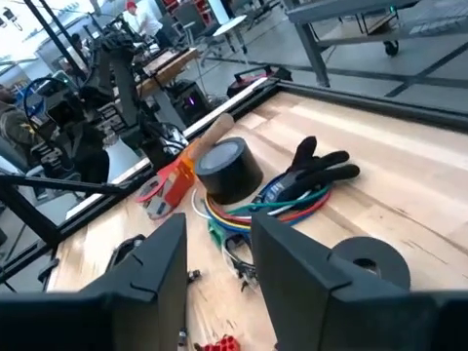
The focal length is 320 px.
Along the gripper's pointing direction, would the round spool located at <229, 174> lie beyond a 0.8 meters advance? nope
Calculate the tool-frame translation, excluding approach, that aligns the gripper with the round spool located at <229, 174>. 5.8 centimeters to the right, then 13.1 centimeters down
